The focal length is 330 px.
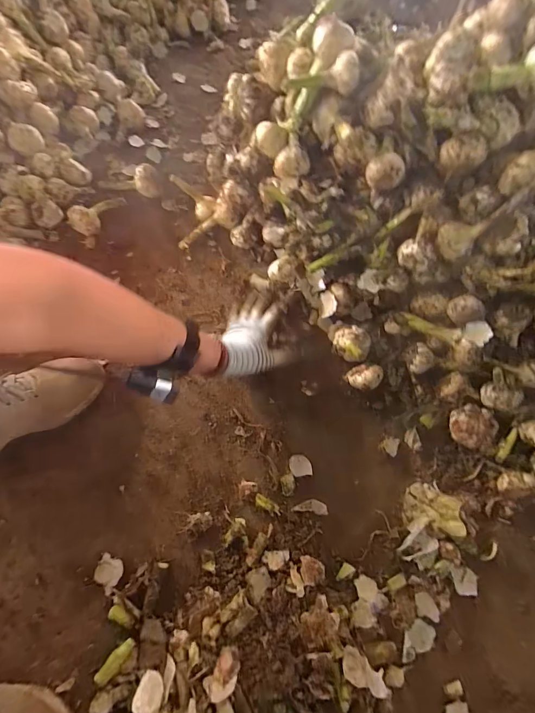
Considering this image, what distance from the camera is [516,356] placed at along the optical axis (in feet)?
1.57

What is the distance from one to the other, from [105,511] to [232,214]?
50.6cm

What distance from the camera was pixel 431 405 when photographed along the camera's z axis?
50.1 cm

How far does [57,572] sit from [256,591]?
0.863 feet

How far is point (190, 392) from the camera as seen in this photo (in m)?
0.51

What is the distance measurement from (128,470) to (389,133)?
22.84 inches

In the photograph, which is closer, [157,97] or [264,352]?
[264,352]

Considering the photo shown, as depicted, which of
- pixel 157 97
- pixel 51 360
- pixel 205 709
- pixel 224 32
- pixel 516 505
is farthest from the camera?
pixel 224 32

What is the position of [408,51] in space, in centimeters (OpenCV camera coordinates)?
(19.9, -43.2, 46.7)

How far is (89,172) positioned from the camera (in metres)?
0.65

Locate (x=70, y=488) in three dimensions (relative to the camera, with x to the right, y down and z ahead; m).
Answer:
(-0.279, 0.187, 0.468)

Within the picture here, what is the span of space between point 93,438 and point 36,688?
10.89 inches

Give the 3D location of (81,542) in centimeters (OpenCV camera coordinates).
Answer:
(-24.9, 24.9, 44.2)

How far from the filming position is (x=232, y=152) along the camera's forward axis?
568 mm

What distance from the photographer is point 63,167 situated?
616 millimetres

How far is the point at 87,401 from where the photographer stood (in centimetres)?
48.6

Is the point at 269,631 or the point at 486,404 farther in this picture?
the point at 486,404

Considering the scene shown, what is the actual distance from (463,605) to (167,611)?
37.7 cm

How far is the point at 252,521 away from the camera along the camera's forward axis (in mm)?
453

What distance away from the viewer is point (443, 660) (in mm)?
396

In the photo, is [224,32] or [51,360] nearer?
[51,360]

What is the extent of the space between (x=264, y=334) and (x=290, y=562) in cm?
30.3

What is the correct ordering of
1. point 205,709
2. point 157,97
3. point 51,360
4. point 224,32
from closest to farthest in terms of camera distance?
point 205,709 < point 51,360 < point 157,97 < point 224,32
